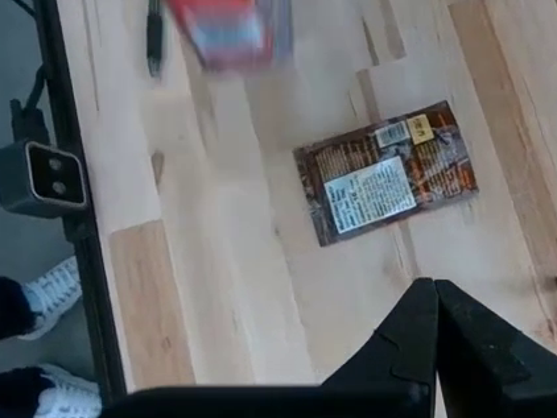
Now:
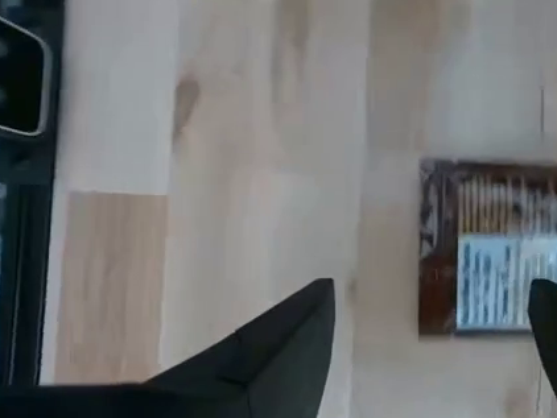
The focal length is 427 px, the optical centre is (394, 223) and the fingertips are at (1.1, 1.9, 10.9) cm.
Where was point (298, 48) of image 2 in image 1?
[211, 114]
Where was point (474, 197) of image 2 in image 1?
[325, 160]
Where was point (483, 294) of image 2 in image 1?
[346, 209]
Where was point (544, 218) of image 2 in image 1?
[364, 157]
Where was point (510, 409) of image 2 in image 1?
[385, 270]
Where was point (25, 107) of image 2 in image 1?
[75, 191]
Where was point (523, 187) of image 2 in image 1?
[349, 146]
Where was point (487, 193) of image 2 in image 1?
[331, 155]
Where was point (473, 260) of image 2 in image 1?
[335, 193]
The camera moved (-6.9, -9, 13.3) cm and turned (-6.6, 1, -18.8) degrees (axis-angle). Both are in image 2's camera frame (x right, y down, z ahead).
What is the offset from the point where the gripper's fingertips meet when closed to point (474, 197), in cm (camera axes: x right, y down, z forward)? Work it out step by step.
Same point in image 1: (325, 160)
Lens distortion: small
Corrected for the turn = (325, 160) rotated by (6.6, -1, 18.8) degrees = (348, 88)
Shift in x = 348 − 474 = -126 px
Pixels from centre = 348 − 394 = -46 px
Depth = (focal length × move right − pixels from centre × move ahead) ÷ shift = (427 × (-6.9) − (-46) × 13.3) ÷ (-126) = (-2946.3 − (-611.8)) ÷ (-126) = -2334.5 ÷ (-126) = 18.5 cm
Right of the camera = (x − centre x) × depth ÷ focal length = (474 − 394) × 18.5 ÷ 427 = 3.5 cm
Down from the camera = (y − centre y) × depth ÷ focal length = (197 − 223) × 18.5 ÷ 427 = -1.1 cm
From the fingertips = (right, down, depth) − fingertips = (3.5, -1.1, 18.5) − (1.1, 1.9, 10.9) = (2.4, -3.0, 7.6) cm
If I closed now, would that point be between the fingertips? no
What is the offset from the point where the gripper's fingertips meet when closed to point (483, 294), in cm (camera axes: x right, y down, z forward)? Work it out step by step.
Same point in image 1: (346, 209)
Lens distortion: small
Corrected for the turn = (346, 209) rotated by (6.6, -1, 18.8) degrees = (353, 144)
Shift in y = 144 − 294 = -150 px
Pixels from centre = 144 − 223 = -79 px
Depth = (focal length × move down − pixels from centre × move ahead) ÷ shift = (427 × (-9) − (-79) × 13.3) ÷ (-150) = (-3843 − (-1050.7)) ÷ (-150) = -2792.3 ÷ (-150) = 18.6 cm
Right of the camera = (x − centre x) × depth ÷ focal length = (483 − 394) × 18.6 ÷ 427 = 3.9 cm
Down from the camera = (y − centre y) × depth ÷ focal length = (294 − 223) × 18.6 ÷ 427 = 3.1 cm
From the fingertips = (right, down, depth) − fingertips = (3.9, 3.1, 18.6) − (1.1, 1.9, 10.9) = (2.8, 1.2, 7.7) cm
If I closed now, would that point be between the fingertips? no
